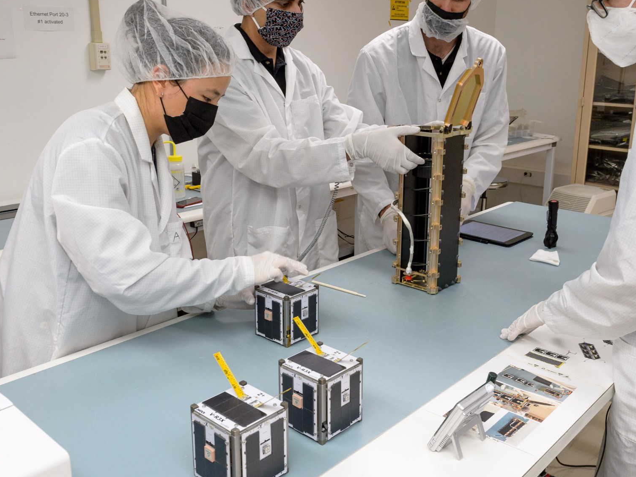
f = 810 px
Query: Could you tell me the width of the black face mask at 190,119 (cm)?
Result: Something like 11.9 cm.
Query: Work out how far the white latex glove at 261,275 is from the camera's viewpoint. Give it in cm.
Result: Close to 158.6 cm.
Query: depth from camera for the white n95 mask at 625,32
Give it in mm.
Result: Approximately 1522 mm.
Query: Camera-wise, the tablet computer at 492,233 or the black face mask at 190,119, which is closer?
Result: Closer: the black face mask
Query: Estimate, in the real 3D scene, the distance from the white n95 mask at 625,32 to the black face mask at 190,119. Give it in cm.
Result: approx 86.5 cm
